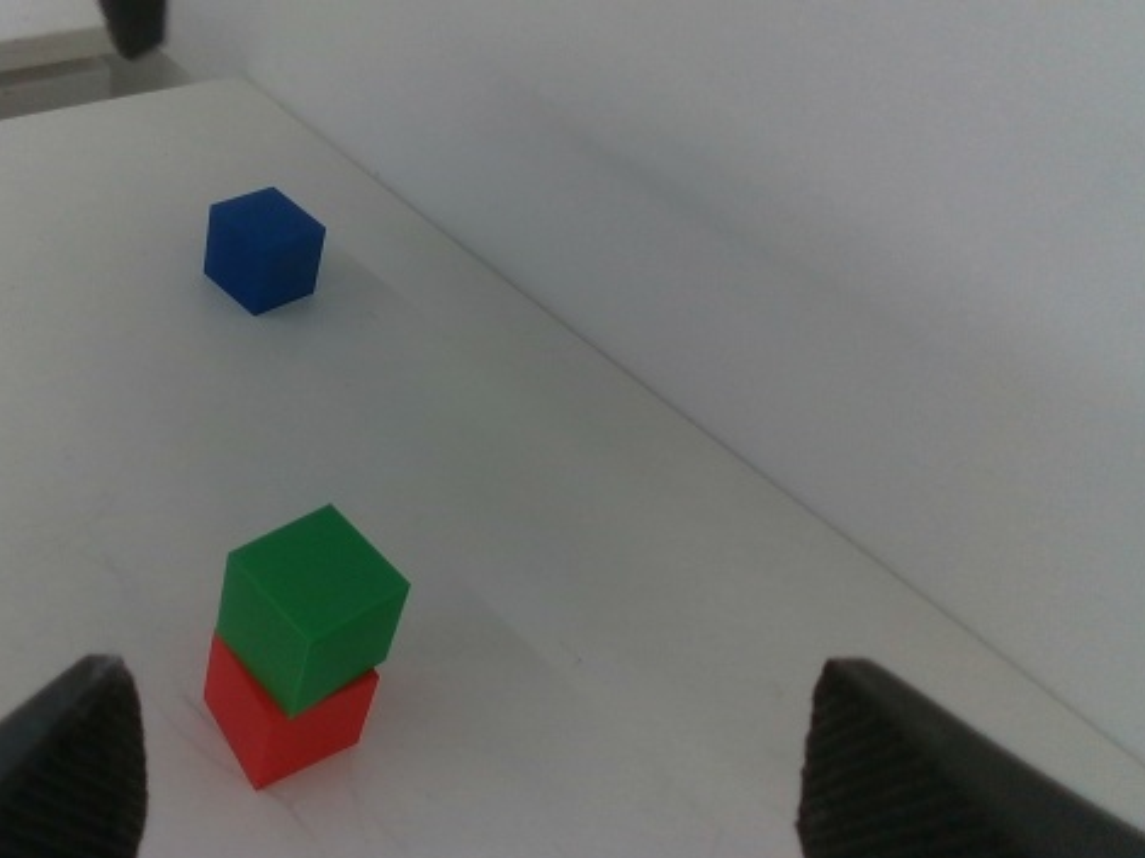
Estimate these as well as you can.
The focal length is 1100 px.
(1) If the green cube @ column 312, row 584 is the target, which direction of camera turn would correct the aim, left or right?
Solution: left
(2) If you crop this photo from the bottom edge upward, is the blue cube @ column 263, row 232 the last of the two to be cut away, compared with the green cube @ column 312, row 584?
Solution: yes
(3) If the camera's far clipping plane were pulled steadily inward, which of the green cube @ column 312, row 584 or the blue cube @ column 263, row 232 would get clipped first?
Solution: the blue cube
